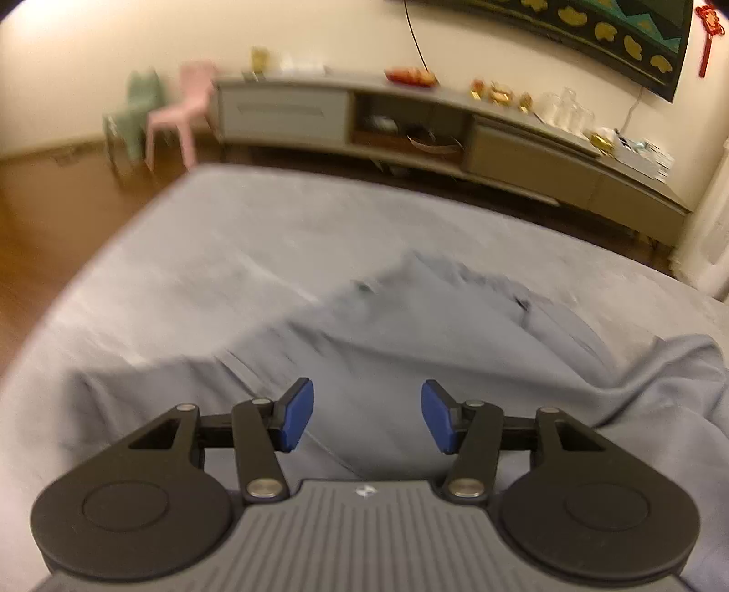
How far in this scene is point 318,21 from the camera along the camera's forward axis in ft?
3.741

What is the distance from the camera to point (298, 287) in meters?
0.314

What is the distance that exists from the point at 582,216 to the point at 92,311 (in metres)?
1.941

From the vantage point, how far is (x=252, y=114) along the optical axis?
48.98 inches

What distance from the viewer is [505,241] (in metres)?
0.407

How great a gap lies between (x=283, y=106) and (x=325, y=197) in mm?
1088

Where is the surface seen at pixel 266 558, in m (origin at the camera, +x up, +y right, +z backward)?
(-0.041, -0.016, -0.044)

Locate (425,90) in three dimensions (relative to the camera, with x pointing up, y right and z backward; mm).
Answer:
(922, 250, -1178)

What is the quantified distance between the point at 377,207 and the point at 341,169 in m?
1.170

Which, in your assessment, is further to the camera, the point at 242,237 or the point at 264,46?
the point at 264,46

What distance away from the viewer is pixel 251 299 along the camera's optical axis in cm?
29.8

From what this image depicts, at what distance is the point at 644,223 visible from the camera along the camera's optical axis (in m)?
1.131

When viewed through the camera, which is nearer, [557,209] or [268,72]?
[268,72]

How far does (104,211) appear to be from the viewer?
3.749 ft

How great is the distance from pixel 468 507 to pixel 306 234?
1.147 ft

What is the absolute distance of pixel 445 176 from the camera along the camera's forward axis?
1.535m

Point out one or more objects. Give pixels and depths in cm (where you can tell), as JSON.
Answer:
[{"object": "pink chair", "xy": [182, 114], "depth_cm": 127.5}, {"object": "long low grey sideboard", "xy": [410, 132], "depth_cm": 131.8}, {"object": "green chair", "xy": [132, 109], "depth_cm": 131.2}, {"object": "grey-blue garment", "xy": [410, 337]}, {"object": "grey marble table", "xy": [219, 237], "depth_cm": 35.5}]

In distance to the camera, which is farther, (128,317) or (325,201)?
(325,201)
